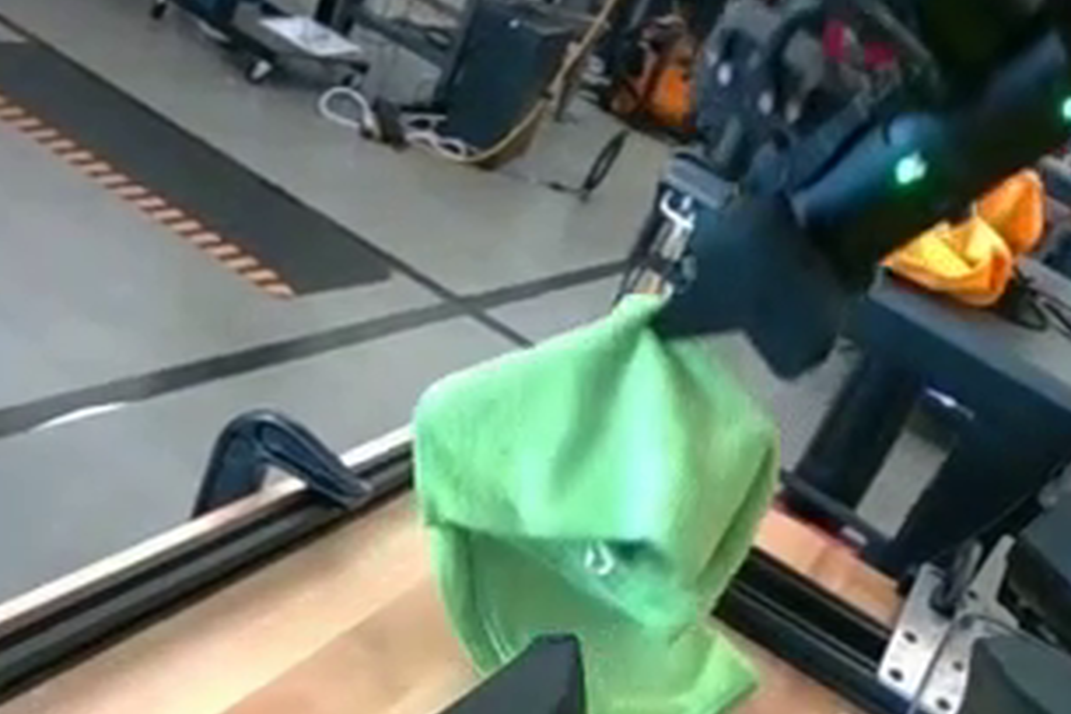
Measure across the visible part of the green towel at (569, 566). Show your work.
Actual span ~ 16.3 cm
Edges: (451, 618), (775, 476)
Span in the image = sqrt((775 - 451)**2 + (618 - 476)**2) = 354 px
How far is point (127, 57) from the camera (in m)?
3.77
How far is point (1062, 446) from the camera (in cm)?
92.3
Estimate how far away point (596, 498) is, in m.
0.47
